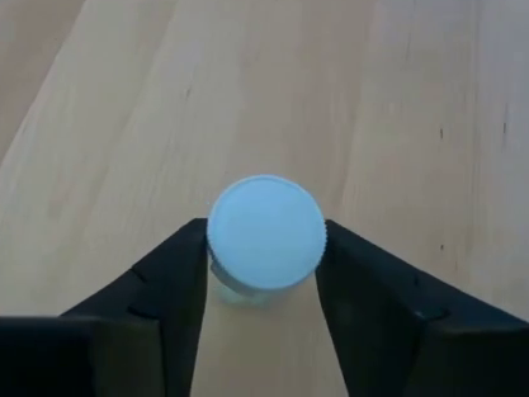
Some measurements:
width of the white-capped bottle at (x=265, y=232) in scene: 1.1 in
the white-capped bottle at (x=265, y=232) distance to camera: 3.7 in
